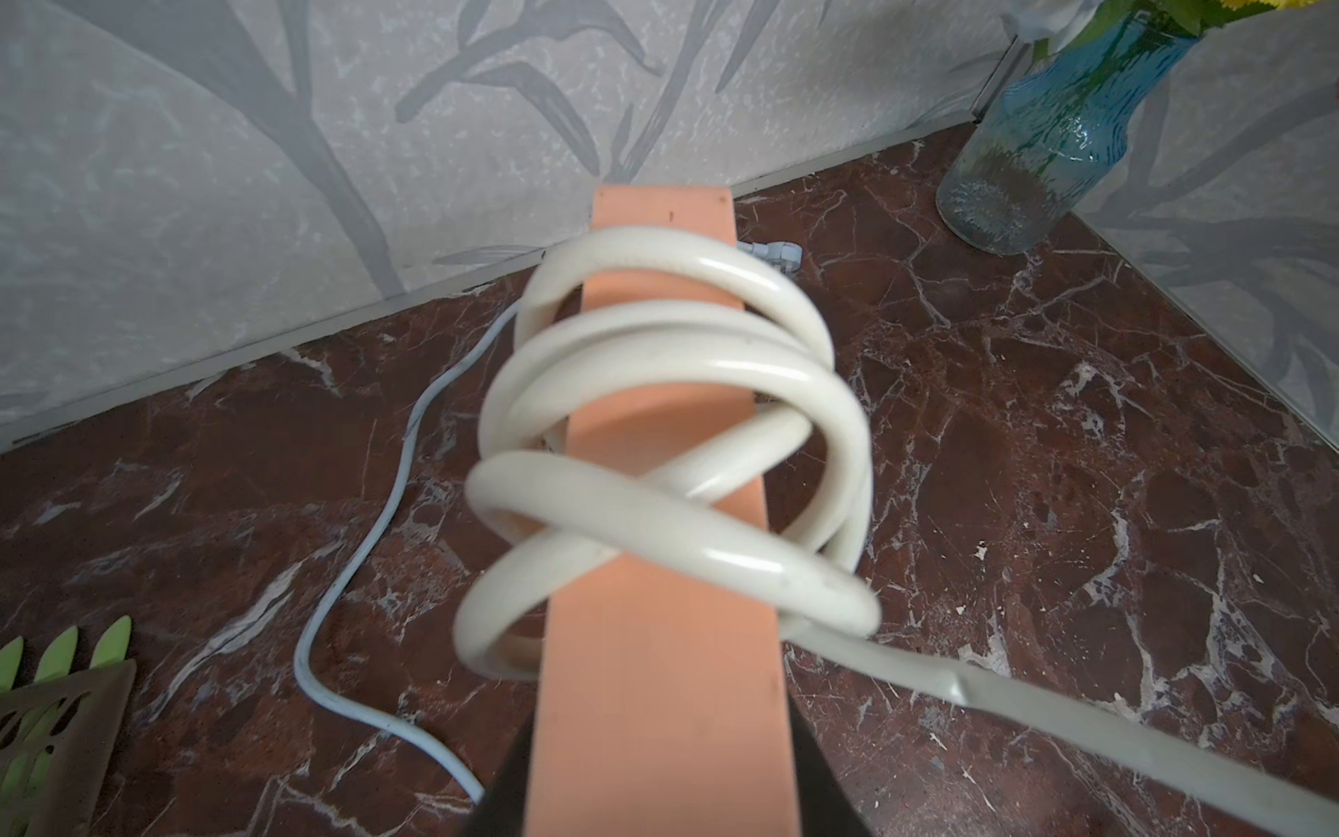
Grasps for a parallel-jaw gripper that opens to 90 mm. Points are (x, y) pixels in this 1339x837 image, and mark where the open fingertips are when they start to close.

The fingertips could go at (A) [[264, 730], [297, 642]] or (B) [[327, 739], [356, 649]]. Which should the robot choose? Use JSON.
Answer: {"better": "B", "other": "slips"}

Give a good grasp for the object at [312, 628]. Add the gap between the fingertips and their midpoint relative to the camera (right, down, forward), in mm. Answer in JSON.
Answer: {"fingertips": [[299, 614], [364, 598]], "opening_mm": 37, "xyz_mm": [-215, 114, 300]}

